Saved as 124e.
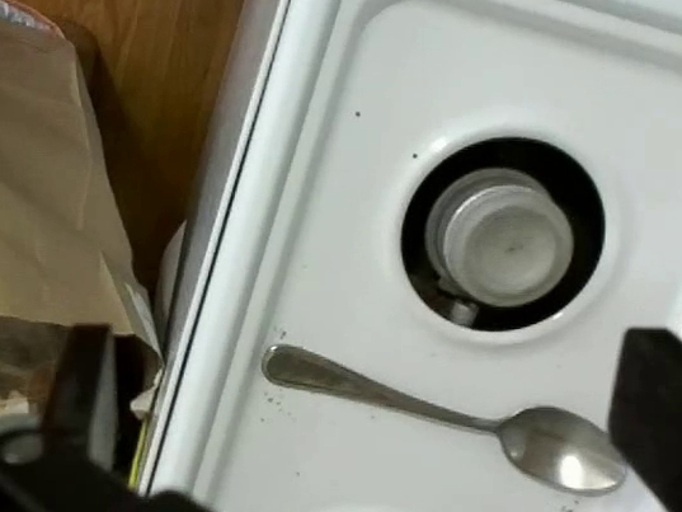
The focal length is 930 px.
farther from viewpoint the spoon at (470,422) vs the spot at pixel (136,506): The spoon at (470,422).
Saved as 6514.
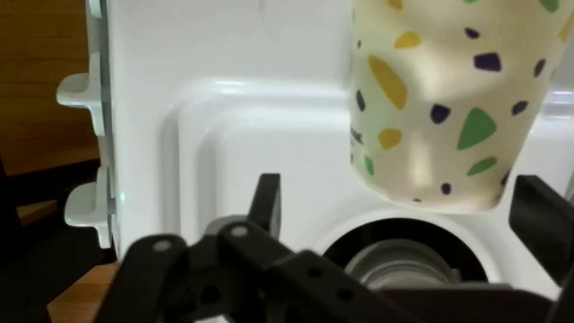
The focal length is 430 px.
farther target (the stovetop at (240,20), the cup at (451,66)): The stovetop.
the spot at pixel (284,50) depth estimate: 20.5 cm.
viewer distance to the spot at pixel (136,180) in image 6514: 22.5 cm.
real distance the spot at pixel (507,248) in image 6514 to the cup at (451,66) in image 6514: 14.7 cm.
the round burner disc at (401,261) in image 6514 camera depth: 22.9 cm.
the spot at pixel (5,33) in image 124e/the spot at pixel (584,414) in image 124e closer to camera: The spot at pixel (584,414) in image 124e.
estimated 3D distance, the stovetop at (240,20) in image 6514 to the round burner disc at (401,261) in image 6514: 14.9 cm.
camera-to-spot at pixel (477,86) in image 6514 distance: 12.8 cm.
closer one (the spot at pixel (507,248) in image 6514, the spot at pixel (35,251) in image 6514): The spot at pixel (507,248) in image 6514.
